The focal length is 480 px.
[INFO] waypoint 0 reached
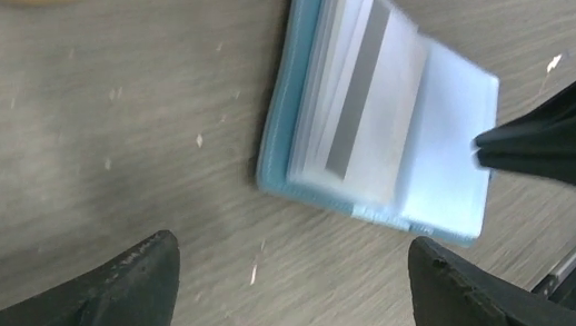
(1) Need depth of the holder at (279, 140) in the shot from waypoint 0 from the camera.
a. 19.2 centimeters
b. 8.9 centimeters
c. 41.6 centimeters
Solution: a.
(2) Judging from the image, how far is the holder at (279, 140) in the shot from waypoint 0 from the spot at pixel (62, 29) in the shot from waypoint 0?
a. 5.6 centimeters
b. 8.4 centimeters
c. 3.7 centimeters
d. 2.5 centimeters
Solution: b.
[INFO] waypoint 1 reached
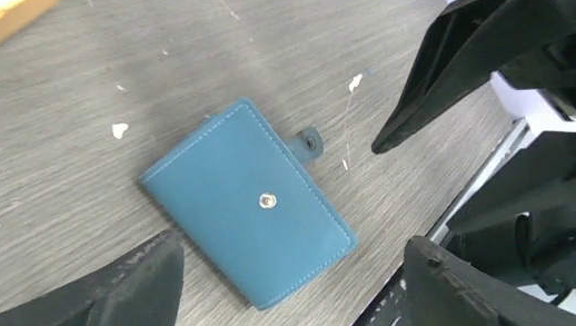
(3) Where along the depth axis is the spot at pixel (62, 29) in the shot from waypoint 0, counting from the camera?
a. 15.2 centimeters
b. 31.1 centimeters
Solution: a.
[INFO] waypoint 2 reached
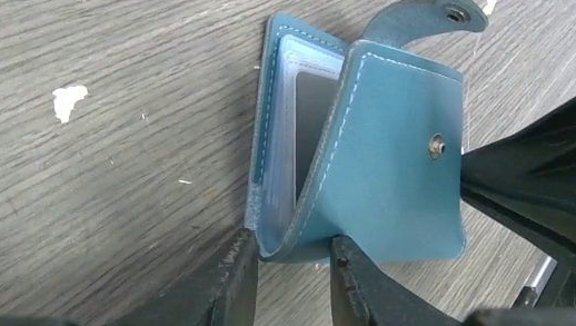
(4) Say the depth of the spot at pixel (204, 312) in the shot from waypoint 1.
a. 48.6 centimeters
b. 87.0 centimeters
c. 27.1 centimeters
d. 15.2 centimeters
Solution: c.
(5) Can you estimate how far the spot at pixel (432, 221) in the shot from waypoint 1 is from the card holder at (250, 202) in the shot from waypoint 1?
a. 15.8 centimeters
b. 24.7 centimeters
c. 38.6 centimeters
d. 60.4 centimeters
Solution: b.
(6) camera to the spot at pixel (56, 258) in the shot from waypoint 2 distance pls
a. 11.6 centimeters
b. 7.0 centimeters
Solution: a.
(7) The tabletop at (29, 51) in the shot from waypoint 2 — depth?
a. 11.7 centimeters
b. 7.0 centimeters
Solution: a.
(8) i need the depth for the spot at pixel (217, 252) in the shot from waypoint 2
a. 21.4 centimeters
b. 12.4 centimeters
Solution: b.
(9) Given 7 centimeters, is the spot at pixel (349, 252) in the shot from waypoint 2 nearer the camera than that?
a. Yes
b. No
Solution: b.
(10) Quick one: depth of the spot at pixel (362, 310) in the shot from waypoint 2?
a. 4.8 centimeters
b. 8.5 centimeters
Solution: b.
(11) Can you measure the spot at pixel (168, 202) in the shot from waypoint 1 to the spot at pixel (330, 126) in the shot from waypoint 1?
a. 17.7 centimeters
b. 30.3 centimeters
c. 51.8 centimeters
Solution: a.
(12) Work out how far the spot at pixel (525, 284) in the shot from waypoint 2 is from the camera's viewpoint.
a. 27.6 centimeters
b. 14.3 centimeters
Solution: a.
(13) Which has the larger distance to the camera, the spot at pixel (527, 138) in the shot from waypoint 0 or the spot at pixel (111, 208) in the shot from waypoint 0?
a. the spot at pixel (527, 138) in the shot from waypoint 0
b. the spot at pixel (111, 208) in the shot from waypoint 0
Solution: a.
